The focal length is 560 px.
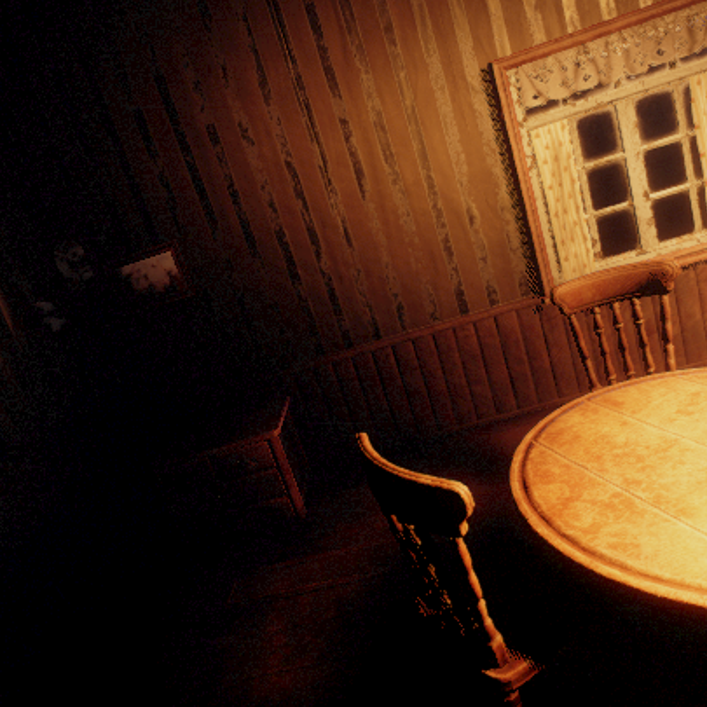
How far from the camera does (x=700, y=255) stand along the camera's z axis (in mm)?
3867

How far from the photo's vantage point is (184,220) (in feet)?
13.0

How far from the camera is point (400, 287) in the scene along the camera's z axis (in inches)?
161

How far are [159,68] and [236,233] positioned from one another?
3.93 feet

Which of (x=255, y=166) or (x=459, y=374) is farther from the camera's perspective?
(x=459, y=374)

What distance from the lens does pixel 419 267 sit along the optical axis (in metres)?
4.05

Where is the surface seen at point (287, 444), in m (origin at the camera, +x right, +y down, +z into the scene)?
(-0.50, 0.67, 4.14)

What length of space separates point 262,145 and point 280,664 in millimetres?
3137

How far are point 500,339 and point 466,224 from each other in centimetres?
88

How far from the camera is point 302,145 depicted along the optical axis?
12.4 feet

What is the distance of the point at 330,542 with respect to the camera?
3.53m

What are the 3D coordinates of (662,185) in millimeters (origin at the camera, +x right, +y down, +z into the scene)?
(9121, -5000, 16898)

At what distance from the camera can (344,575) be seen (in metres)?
3.18

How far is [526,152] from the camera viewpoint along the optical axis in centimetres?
375

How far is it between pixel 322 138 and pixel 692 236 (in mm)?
2639

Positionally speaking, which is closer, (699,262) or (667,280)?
(667,280)

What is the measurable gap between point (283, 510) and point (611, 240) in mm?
11004

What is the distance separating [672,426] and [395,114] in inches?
103

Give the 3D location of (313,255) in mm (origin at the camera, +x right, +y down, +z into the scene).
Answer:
(-298, -716, 4024)

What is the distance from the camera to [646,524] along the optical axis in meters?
1.76

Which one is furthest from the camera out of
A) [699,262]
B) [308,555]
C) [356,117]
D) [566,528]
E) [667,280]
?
[699,262]

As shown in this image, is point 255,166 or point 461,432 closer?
point 255,166

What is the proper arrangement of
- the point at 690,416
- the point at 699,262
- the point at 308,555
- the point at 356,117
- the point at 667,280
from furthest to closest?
the point at 699,262 → the point at 356,117 → the point at 308,555 → the point at 667,280 → the point at 690,416
